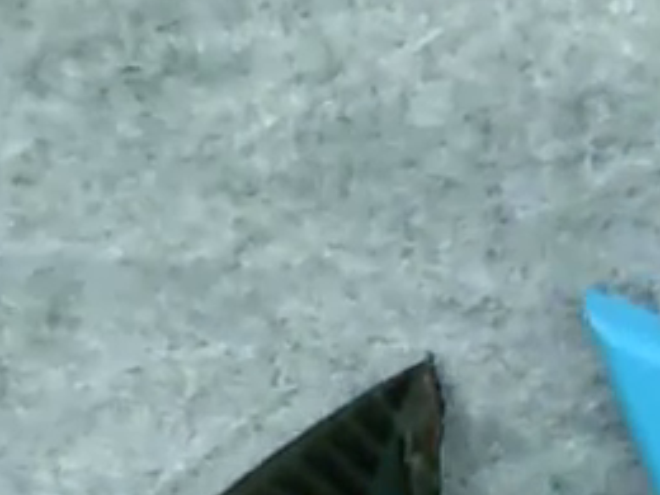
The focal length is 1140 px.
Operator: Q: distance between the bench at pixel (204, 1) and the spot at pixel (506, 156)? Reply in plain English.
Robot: Somewhere around 1.2 inches.
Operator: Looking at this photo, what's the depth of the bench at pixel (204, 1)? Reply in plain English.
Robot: Roughly 4.2 inches from the viewpoint.
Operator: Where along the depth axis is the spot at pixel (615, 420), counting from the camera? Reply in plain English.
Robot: 4.7 inches from the camera.
